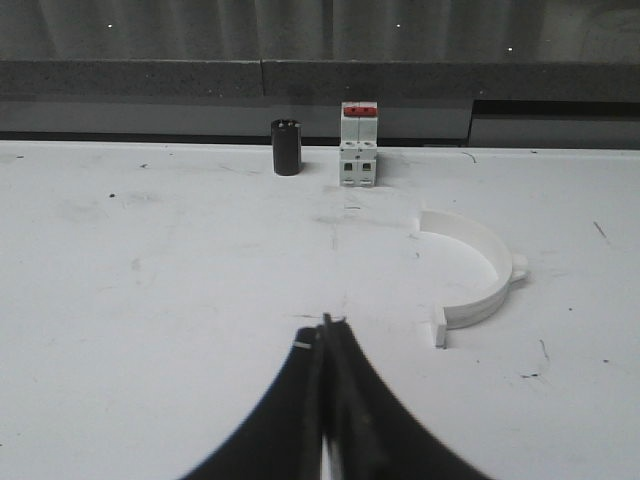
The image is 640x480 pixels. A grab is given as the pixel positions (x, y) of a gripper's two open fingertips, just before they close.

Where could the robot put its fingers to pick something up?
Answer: [[478, 282], [512, 314]]

